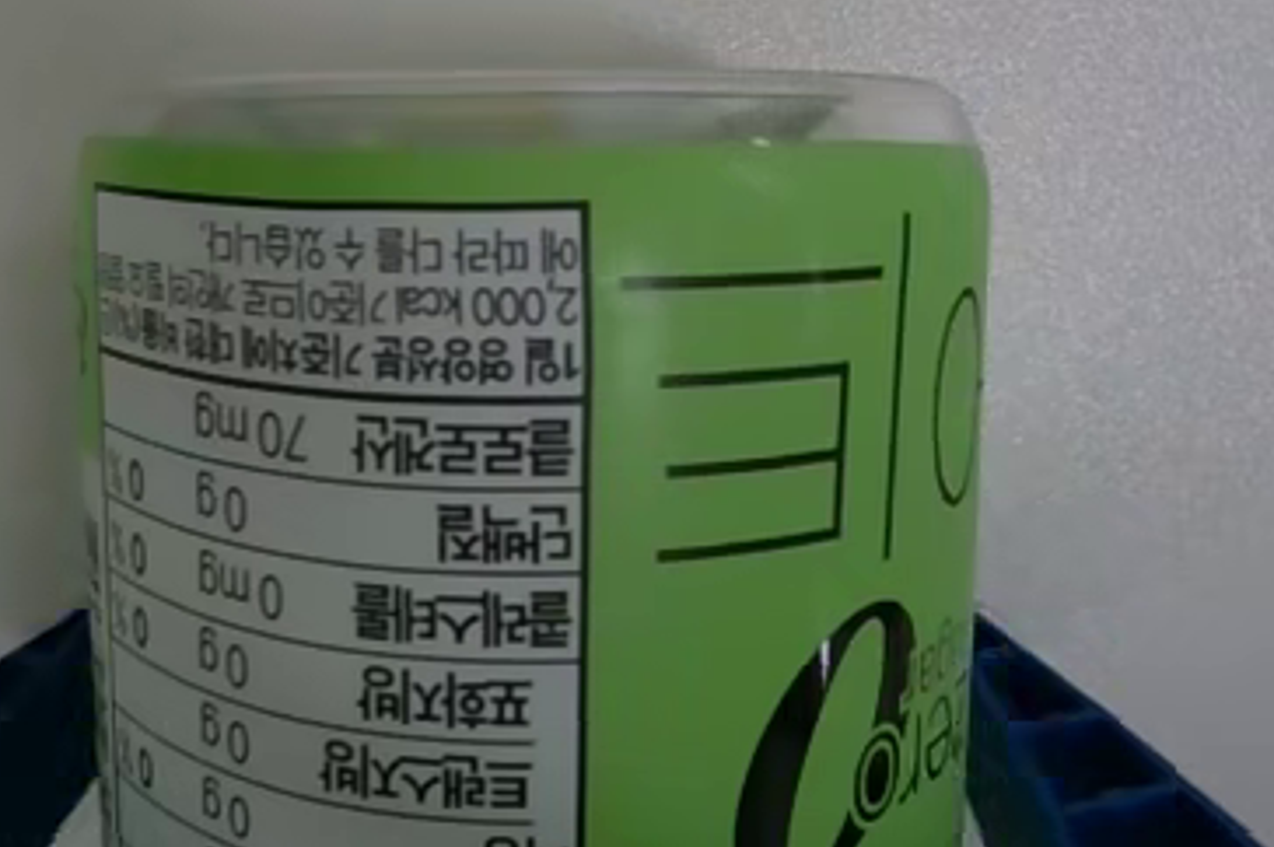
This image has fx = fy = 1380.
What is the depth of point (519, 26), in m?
0.129
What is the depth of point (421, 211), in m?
0.071
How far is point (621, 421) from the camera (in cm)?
7.1
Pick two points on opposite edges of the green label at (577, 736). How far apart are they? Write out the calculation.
Real size ~ 5.7 cm
Opposite edges: (99, 736), (967, 736)
Apparent size = 967 - 99 = 868 px
